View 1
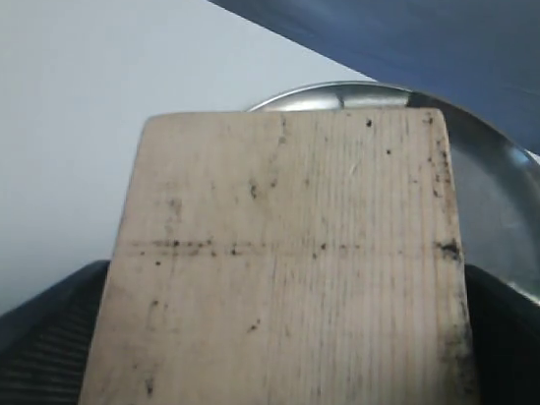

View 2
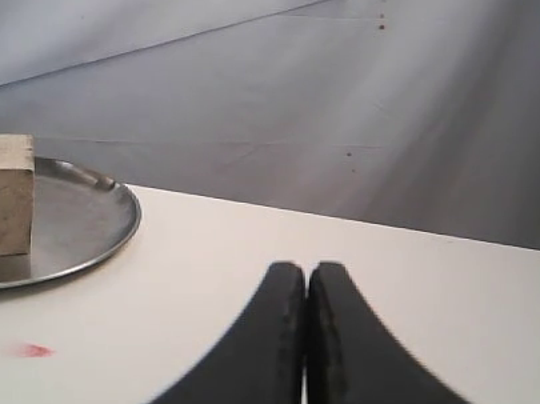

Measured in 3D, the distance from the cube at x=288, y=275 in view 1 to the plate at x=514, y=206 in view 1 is 288 millimeters.
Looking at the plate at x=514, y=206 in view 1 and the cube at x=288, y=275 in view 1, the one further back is the plate.
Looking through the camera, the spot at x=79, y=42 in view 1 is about 405 millimeters away.
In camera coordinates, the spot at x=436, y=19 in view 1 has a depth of 865 millimeters.
